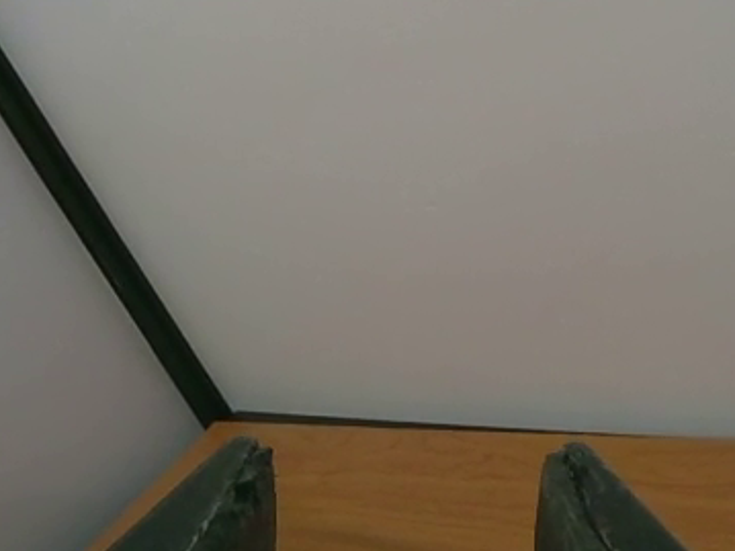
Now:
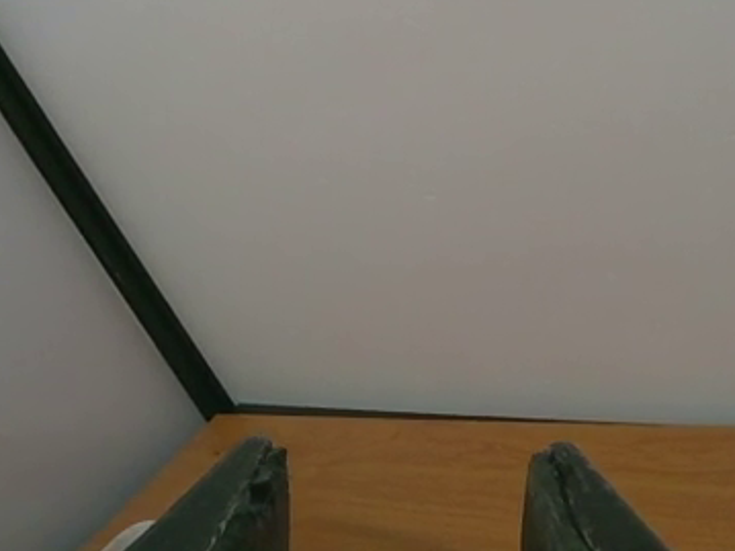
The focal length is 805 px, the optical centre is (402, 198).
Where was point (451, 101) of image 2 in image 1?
[453, 113]
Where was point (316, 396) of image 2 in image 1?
[314, 404]
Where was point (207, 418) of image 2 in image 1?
[205, 426]
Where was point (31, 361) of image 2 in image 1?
[29, 367]
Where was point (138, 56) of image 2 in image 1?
[140, 64]
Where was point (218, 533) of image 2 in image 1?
on the gripper
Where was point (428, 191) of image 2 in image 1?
[430, 202]
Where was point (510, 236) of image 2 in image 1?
[511, 247]
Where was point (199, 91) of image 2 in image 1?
[201, 99]
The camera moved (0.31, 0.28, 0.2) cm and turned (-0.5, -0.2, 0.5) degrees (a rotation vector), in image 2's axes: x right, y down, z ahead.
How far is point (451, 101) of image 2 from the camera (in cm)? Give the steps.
Same point in image 1: (453, 113)
Lens distortion: small
Without the rotation = (453, 113) rotated by (0.5, 0.2, -0.5) degrees = (455, 105)
Shift in x = 455 - 451 = 4 px, too small to triangulate
Estimated depth ≈ 51.1 cm
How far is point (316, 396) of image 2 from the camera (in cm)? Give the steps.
Same point in image 1: (314, 404)
Lens distortion: small
Without the rotation = (314, 404) rotated by (0.5, 0.2, -0.5) degrees = (319, 397)
Shift in x = 319 - 316 = 3 px, too small to triangulate
Estimated depth ≈ 79.9 cm
